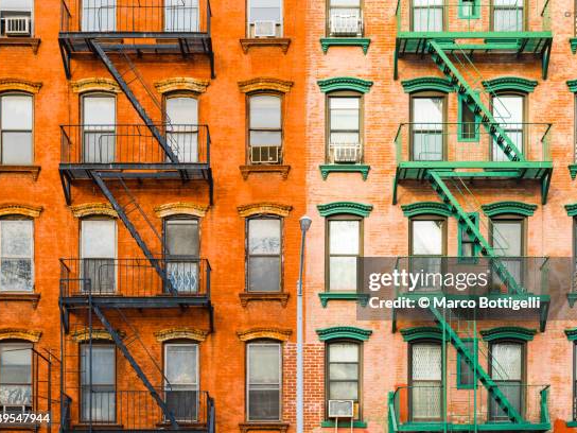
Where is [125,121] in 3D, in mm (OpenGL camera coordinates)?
(-4287, 2500, -20336)

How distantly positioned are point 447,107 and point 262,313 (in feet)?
23.8

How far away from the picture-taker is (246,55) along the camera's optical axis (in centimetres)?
2036

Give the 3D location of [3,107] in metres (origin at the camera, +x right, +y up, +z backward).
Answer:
(-7.56, 2.89, -20.55)

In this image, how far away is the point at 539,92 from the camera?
20185mm

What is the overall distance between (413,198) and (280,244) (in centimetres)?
366

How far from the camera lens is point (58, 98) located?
20374 mm

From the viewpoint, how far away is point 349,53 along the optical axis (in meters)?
20.3

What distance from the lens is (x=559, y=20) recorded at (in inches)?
798

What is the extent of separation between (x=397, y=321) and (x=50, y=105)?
35.1 ft

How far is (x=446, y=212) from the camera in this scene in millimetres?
19920

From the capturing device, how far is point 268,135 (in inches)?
804

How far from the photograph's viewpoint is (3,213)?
20140mm

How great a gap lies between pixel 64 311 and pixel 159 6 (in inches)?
327

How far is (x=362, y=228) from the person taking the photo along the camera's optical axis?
66.1 feet

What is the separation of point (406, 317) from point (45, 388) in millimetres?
9521

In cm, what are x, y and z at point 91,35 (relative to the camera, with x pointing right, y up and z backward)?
(-495, 455, -1944)

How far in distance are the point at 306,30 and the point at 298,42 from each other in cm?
40
